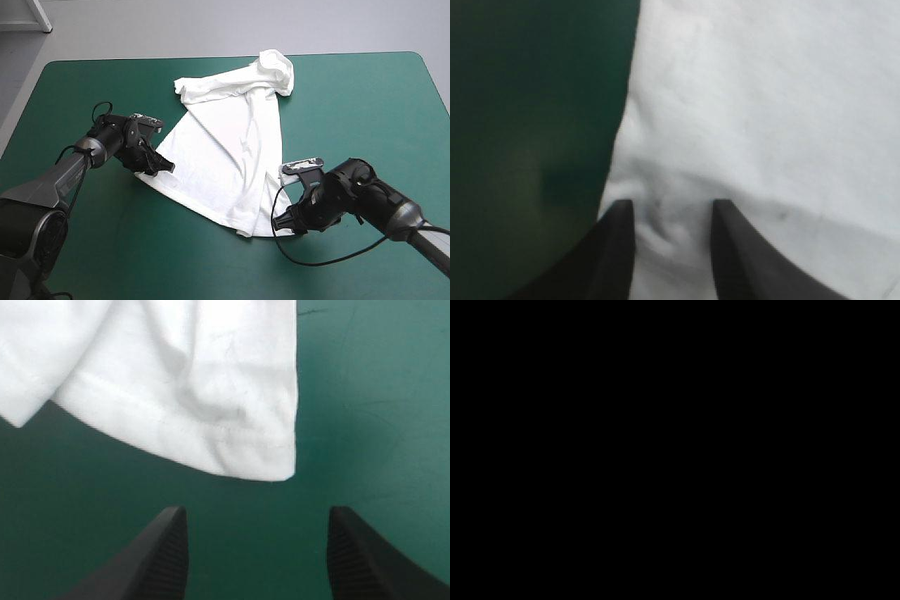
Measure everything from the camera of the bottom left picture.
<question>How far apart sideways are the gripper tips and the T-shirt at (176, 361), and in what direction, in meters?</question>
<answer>0.033 m to the left, more or less.</answer>
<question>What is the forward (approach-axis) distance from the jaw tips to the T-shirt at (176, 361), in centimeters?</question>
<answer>Something like 7.0 cm.</answer>
